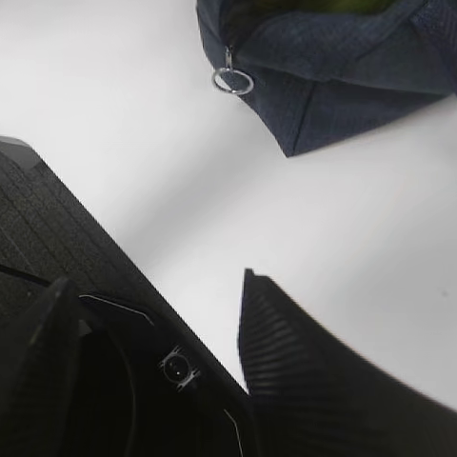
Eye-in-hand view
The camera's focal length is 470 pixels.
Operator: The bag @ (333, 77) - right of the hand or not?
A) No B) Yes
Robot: B
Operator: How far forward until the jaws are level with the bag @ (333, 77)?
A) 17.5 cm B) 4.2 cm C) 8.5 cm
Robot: A
